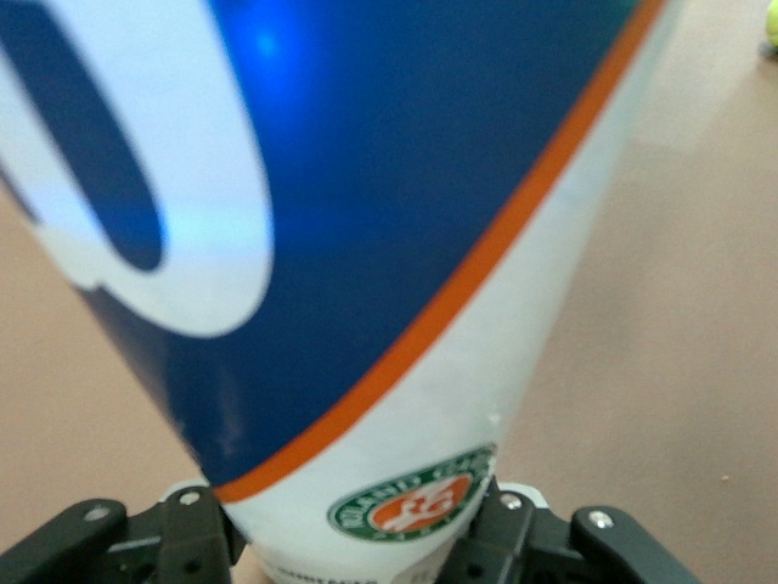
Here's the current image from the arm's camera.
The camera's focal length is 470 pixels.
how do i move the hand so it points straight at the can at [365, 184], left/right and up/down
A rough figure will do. 7mm right and 85mm up.
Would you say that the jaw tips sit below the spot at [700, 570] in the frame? No.
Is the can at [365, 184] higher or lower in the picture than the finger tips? Higher.
